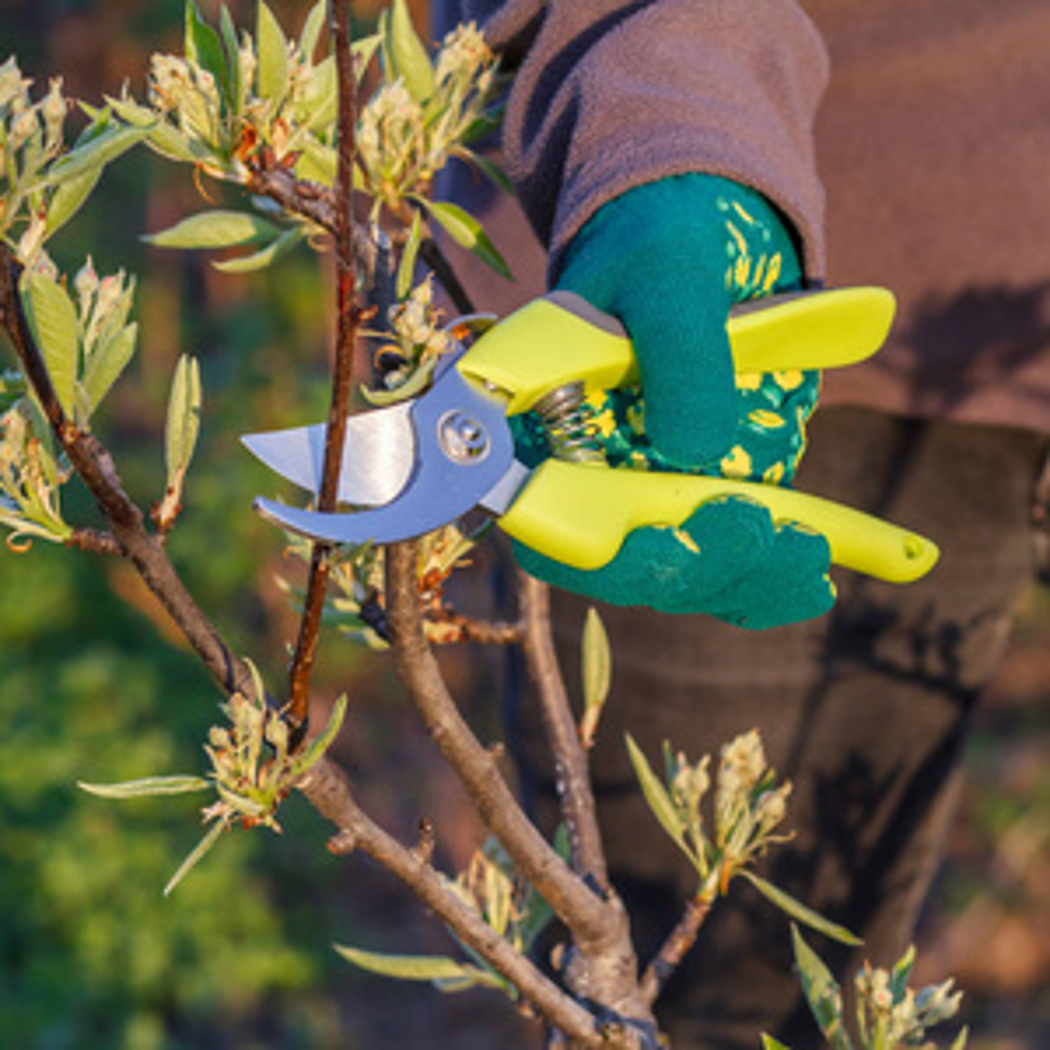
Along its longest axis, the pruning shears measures 19 centimeters.
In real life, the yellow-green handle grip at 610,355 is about 13 centimeters long.
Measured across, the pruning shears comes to 8 centimeters.
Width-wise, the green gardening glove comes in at 9 centimeters.
